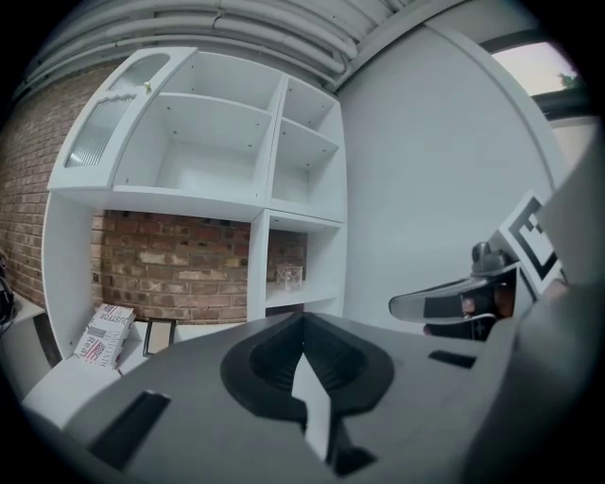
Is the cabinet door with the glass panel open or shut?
The cabinet door with the glass panel is open.
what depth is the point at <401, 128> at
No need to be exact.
61 cm
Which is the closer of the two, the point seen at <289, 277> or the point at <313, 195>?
The point seen at <289, 277>
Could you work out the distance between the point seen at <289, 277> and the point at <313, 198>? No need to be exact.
39 cm
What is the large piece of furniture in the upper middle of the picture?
It is a white cabinet with several shelves.
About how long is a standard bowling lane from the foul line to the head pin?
It is about 18 metres, or 60 feet, long.
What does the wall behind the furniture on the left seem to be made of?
Reddish-brown brick.
